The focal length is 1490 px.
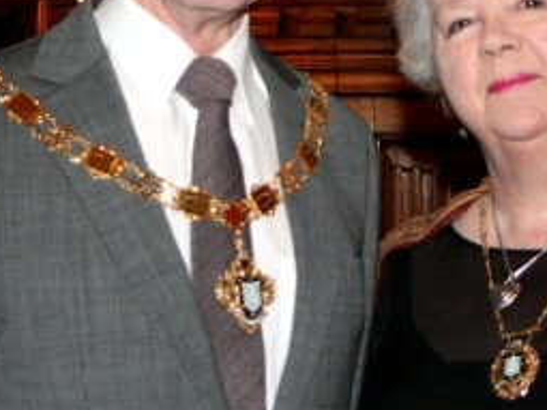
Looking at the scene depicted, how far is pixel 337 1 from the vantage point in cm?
360

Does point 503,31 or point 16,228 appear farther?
point 503,31

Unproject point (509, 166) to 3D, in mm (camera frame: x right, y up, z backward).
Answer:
(309, 50, -1937)

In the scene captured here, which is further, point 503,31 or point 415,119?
point 415,119

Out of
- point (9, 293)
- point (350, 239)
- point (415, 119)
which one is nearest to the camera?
point (9, 293)

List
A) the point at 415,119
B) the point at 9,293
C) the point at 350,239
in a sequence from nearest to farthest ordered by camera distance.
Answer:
the point at 9,293
the point at 350,239
the point at 415,119

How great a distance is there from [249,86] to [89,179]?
0.29m

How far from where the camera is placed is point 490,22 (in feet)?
6.16

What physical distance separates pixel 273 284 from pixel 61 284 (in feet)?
0.84

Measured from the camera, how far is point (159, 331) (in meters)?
1.58

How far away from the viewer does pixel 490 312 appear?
6.32 feet

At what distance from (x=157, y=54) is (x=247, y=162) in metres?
0.18

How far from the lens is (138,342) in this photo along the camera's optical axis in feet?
5.15

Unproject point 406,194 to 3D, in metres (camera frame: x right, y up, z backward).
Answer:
(0.30, 0.02, -3.39)

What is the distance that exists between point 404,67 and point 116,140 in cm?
57

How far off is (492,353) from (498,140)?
0.27m

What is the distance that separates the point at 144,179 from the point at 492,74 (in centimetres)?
49

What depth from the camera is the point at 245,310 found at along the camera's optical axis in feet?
5.37

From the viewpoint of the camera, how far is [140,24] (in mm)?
1706

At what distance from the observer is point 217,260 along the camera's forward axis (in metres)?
1.65

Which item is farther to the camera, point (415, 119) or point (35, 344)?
point (415, 119)

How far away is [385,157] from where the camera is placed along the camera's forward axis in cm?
338

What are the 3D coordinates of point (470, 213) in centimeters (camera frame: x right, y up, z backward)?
(28, -1, -210)
